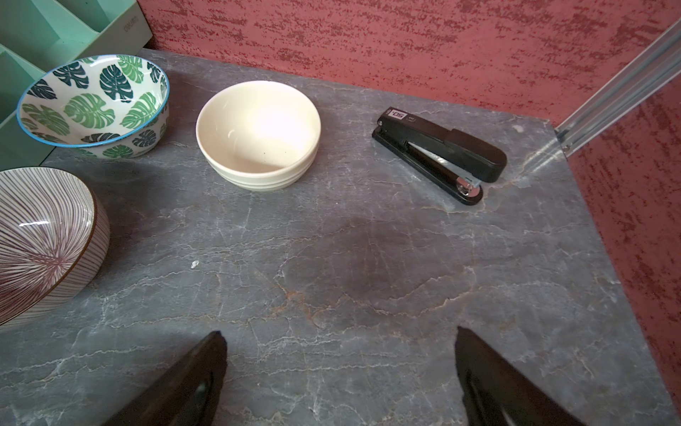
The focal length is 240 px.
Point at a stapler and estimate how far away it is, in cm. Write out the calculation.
Position in the image: (455, 158)
Endpoints: (381, 115), (491, 182)
Apparent size = sqrt((491 - 381)**2 + (182 - 115)**2) = 129 px
Real size ~ 14.1 cm
Distance from the camera = focal length * real size / apparent size = 240 * 14.1 / 129 = 26.2 cm
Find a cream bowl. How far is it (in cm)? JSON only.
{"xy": [259, 125], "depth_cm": 27.1}
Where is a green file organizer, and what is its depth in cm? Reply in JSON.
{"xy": [90, 36], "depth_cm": 29.2}
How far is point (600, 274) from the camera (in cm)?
26.4
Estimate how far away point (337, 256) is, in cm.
24.0
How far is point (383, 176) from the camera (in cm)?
29.2
